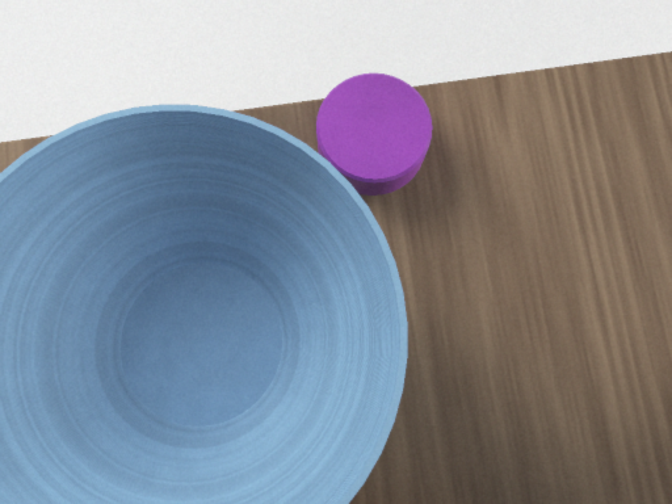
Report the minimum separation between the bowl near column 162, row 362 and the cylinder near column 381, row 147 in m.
0.032
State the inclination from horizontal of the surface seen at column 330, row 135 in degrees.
0
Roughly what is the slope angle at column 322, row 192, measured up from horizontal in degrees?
64
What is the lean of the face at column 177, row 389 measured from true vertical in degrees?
90
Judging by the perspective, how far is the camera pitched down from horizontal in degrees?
79
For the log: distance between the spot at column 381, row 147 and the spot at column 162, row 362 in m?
0.136
